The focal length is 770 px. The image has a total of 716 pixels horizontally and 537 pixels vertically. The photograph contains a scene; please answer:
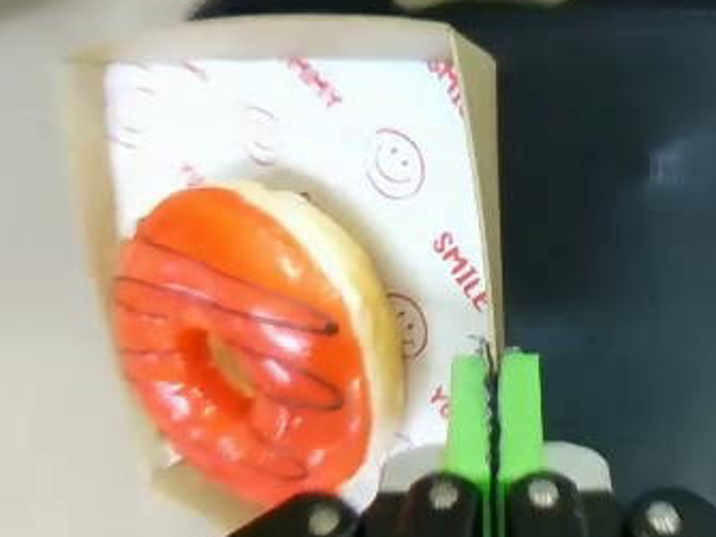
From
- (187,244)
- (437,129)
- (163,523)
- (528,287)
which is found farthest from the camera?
(163,523)

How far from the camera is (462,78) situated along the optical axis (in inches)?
5.66

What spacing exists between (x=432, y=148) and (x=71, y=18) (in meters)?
0.322

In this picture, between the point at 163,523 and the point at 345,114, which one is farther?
the point at 163,523

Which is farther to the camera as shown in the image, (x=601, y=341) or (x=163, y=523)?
(x=163, y=523)

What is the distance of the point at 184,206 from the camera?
0.177 meters

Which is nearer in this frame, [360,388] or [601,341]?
[360,388]

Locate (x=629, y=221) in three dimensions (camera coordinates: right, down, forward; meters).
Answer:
(0.122, -0.020, 0.334)

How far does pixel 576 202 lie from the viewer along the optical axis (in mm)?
339

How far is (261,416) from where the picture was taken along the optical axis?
186mm

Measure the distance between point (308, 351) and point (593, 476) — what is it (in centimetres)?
7.6

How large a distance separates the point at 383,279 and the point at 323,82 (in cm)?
4.6

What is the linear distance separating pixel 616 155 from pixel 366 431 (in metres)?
0.210

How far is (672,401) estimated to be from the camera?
0.350m

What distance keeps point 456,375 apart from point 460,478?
30 mm

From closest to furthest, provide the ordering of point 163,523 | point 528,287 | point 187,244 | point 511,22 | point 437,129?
point 437,129 < point 187,244 < point 511,22 < point 528,287 < point 163,523

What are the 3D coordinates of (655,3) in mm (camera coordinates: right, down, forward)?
(126, -113, 301)

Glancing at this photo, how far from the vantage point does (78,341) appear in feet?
1.513

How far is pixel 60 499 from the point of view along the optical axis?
20.16 inches

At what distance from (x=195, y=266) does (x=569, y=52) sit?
0.215 metres

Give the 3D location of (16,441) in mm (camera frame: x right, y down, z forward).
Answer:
(-246, 125, 510)

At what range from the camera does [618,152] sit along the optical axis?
0.327m

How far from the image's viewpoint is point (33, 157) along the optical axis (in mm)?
434
